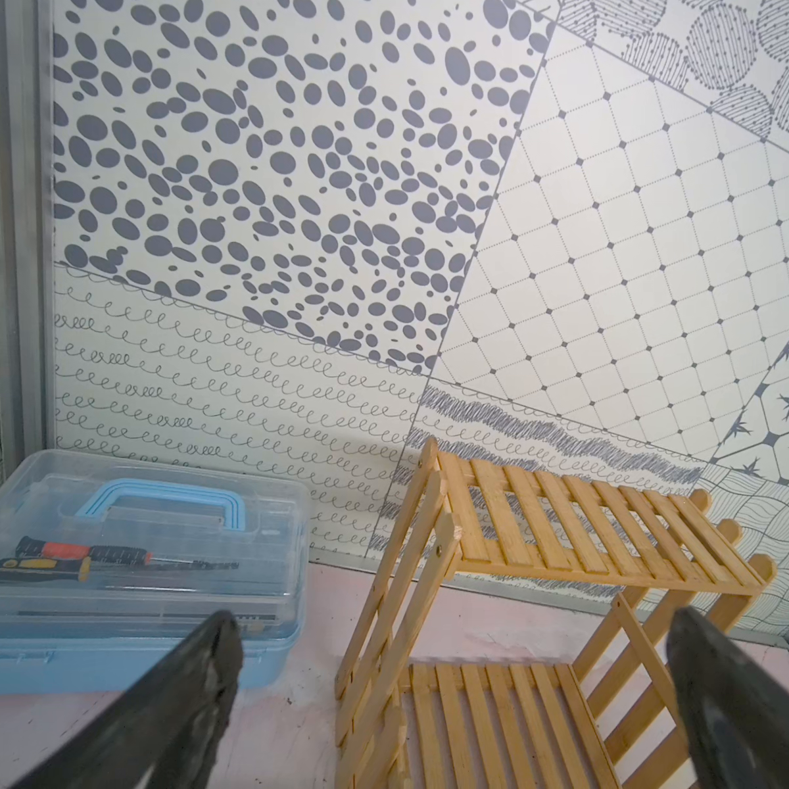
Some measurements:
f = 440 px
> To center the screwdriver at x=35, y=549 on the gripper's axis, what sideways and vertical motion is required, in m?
0.344 to the left, 0.189 down
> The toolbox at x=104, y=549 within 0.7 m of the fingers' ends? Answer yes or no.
yes
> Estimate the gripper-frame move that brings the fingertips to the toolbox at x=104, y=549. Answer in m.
0.305 to the left, 0.206 down, 0.221 forward
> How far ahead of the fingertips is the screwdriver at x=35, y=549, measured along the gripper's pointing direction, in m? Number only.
0.204
